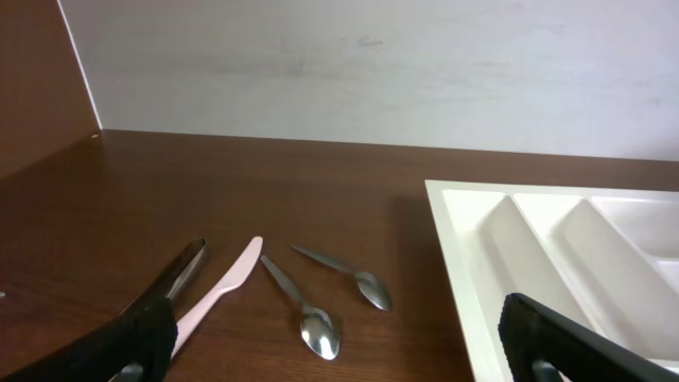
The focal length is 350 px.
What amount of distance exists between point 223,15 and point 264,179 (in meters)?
0.274

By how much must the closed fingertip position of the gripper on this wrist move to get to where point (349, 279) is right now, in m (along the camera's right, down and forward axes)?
(0.010, 0.052, 0.240)

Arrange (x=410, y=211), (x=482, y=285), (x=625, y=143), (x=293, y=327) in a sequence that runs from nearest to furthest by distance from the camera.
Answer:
(x=293, y=327), (x=482, y=285), (x=410, y=211), (x=625, y=143)

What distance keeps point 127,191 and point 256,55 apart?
0.943ft

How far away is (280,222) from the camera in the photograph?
0.415m

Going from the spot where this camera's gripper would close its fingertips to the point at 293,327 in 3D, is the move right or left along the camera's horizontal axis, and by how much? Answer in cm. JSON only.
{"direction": "left", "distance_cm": 3.9}

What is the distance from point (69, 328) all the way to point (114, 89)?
0.493 m

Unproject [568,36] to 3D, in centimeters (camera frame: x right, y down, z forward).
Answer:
(33.4, -22.8, 50.1)

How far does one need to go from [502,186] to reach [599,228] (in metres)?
0.103

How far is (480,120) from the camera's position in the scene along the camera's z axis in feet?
1.899

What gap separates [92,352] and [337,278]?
28.0cm

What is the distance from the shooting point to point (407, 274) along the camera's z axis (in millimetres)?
344

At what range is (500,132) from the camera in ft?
1.920

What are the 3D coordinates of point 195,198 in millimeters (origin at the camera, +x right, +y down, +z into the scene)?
(-192, 9, 455)

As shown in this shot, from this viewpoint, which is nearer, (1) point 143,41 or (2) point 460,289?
(2) point 460,289

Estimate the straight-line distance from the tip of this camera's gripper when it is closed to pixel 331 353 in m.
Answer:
0.192

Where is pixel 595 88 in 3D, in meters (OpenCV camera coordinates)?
(0.399, -0.162, 0.533)

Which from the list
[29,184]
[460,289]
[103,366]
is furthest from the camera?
[29,184]

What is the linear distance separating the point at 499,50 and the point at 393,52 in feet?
0.526

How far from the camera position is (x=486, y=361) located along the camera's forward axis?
0.211 m

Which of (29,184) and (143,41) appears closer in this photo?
(29,184)

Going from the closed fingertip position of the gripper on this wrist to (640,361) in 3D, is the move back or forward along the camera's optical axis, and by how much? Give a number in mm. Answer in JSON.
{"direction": "back", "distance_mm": 36}

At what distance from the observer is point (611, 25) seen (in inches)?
19.20

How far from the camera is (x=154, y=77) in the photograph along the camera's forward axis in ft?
1.979

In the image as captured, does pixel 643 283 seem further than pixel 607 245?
No

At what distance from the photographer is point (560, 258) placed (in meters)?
0.370

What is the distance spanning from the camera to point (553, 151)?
0.591 m
